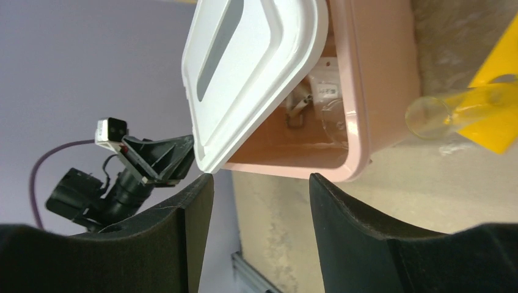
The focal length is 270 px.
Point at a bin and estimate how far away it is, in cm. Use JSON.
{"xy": [360, 36], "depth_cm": 19.2}
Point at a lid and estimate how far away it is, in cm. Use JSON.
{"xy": [254, 47], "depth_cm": 22.7}
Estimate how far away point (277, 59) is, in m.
0.20
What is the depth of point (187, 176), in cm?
73.7
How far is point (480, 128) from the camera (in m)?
0.17
